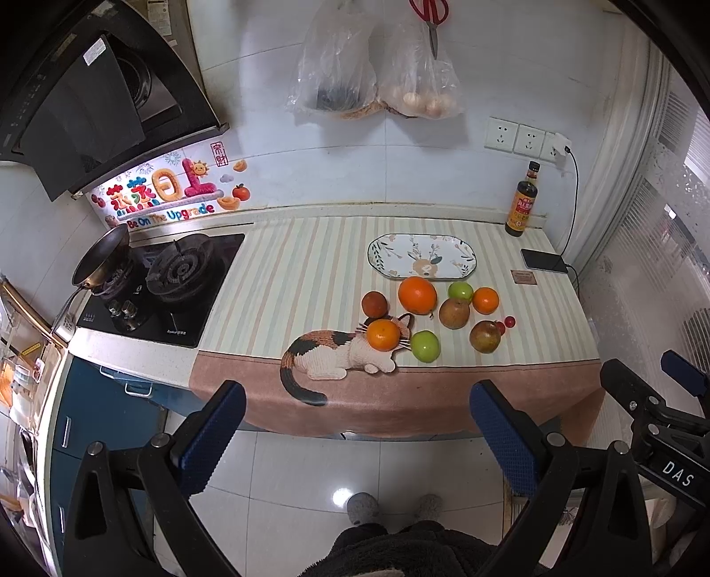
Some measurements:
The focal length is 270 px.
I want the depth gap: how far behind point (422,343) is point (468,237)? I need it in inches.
9.0 inches
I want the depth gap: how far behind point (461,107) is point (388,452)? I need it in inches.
25.0 inches
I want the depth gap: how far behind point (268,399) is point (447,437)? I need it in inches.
22.8 inches
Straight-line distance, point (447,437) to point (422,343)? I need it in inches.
32.7 inches
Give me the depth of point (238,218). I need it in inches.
32.0 inches
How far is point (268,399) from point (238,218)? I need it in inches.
23.9 inches
